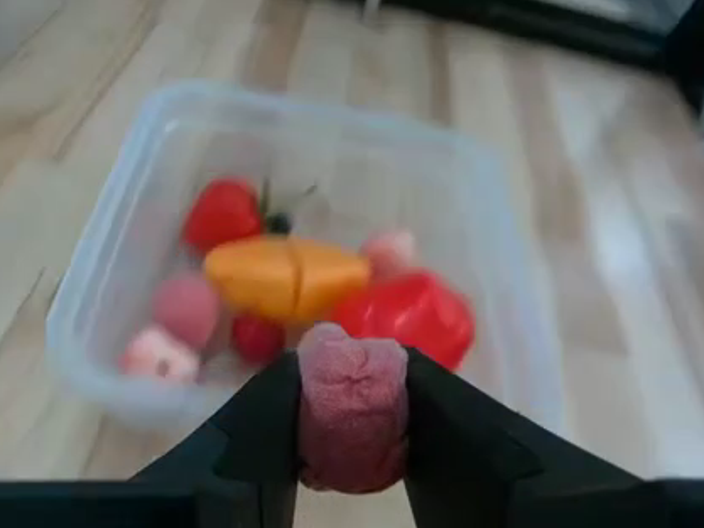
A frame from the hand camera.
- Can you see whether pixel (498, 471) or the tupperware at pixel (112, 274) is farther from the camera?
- The tupperware at pixel (112, 274) sits farther back.
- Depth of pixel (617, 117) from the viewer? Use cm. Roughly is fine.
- That's 51 centimetres.
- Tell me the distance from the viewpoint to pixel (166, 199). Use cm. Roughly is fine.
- I'd say 30 centimetres.
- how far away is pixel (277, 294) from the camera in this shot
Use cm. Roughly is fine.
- I'd estimate 23 centimetres.
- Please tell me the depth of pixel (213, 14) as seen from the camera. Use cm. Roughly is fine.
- The camera is 45 centimetres from pixel (213, 14).
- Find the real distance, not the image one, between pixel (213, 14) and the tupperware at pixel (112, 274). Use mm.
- 353 millimetres or so.
